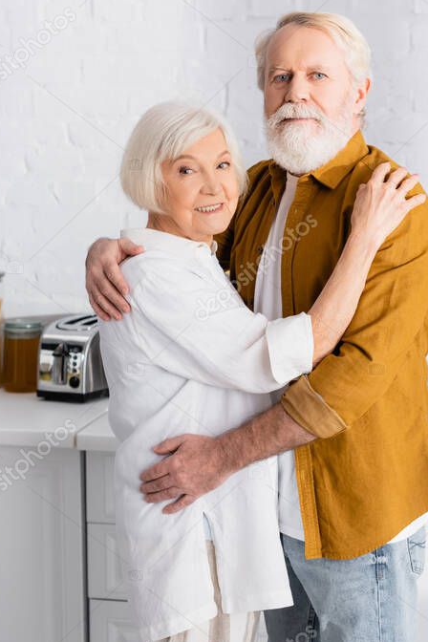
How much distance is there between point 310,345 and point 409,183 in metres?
0.31

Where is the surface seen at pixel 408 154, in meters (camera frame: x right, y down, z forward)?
(0.46, -0.39, 2.55)

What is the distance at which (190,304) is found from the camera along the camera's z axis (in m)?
1.65

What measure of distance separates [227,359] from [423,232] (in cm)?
38

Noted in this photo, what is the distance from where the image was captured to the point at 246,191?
6.59ft

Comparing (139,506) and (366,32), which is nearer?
(139,506)

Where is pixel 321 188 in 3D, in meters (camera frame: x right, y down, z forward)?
(0.18, -0.22, 1.82)

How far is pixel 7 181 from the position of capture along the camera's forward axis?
2.76m

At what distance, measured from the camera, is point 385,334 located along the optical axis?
1.65m

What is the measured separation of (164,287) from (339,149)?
38 cm

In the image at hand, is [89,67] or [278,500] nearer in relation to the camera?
[278,500]

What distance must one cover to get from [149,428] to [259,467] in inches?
7.3

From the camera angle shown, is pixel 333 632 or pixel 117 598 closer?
pixel 333 632

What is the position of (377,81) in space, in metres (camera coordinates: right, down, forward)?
(0.38, -0.56, 2.54)

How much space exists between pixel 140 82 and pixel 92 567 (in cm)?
117

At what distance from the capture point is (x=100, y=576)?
229 cm

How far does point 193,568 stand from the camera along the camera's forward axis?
168 centimetres

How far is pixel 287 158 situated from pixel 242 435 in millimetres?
453

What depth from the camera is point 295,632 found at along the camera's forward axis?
6.32ft

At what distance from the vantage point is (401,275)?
1679 mm

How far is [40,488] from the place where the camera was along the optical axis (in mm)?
2293
